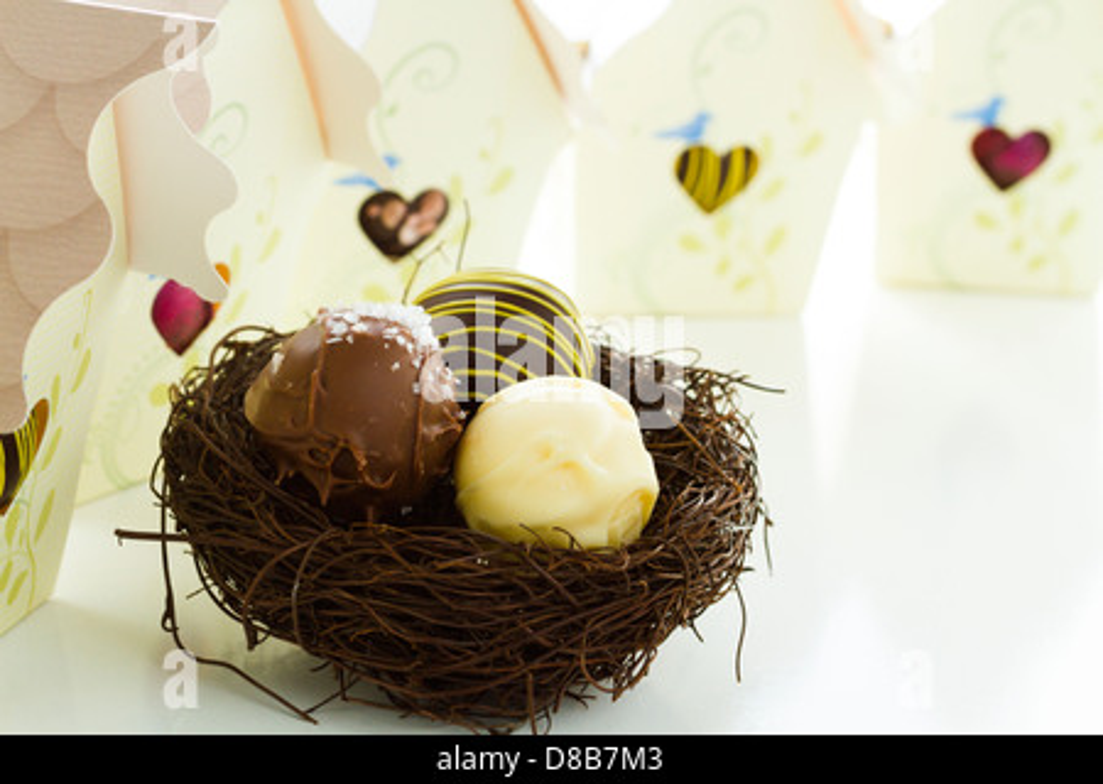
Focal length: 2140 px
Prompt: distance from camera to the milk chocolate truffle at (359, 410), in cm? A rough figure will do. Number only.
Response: 35

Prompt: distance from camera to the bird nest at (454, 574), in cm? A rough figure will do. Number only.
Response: 33

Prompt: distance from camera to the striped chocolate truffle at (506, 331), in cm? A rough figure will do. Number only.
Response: 38

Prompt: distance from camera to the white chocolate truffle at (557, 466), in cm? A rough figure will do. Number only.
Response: 34

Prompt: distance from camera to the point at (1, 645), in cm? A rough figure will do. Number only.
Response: 37

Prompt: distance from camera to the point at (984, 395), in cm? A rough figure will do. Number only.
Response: 52

